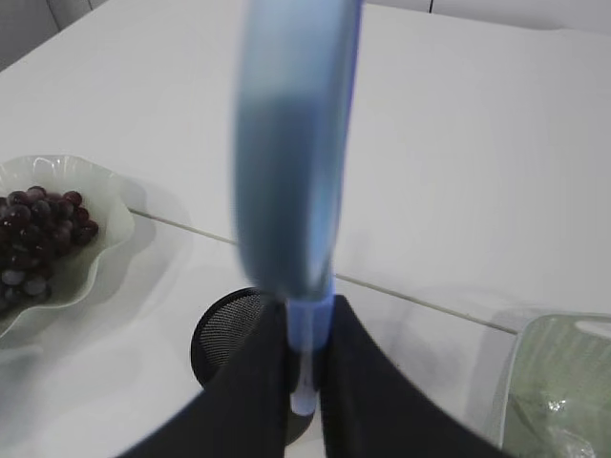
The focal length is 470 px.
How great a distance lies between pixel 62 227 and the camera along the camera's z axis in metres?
0.45

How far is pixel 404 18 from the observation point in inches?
31.81

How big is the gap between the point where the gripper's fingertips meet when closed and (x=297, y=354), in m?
0.02

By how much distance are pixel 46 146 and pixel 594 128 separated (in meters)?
0.70

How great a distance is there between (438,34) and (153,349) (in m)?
0.64

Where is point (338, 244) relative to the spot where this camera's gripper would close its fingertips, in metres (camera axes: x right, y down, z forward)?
(0.033, 0.010, 0.366)

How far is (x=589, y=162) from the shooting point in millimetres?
558

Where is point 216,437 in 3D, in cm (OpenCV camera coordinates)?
(-1.2, 3.0, 6.3)

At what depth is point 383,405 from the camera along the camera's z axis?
0.07m

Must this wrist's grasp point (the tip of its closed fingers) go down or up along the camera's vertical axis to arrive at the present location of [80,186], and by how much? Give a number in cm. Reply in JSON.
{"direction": "up", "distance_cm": 5.2}

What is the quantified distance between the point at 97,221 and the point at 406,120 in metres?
0.40

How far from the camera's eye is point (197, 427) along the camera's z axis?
0.215 feet

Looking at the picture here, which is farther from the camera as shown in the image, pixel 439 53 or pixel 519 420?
pixel 439 53

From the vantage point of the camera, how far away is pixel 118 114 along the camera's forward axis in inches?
25.40

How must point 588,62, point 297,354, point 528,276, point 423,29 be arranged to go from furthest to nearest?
point 423,29 > point 588,62 > point 528,276 > point 297,354

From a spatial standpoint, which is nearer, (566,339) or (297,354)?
(297,354)

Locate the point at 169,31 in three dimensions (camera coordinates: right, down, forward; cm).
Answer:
(-23.4, -30.5, 80.0)

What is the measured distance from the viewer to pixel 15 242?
40.9cm

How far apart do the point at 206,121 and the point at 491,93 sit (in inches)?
15.52

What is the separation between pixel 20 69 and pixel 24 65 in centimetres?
1.0

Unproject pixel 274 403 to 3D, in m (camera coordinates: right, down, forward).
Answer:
(-0.005, 0.031, 0.076)

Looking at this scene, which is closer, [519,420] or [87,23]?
[519,420]

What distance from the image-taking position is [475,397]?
380 millimetres

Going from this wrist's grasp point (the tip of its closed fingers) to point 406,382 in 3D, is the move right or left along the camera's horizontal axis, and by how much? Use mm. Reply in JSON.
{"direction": "right", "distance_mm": 18}

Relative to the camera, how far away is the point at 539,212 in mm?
508

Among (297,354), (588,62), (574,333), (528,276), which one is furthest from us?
(588,62)

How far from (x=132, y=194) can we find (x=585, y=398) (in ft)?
1.59
